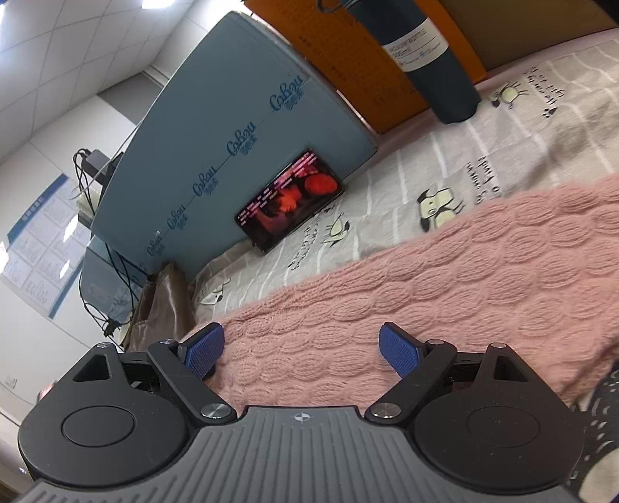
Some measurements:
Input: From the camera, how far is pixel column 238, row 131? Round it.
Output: 34 centimetres
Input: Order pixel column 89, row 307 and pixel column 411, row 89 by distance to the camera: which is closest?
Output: pixel column 411, row 89
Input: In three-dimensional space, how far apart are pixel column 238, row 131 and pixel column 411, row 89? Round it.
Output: 23 centimetres
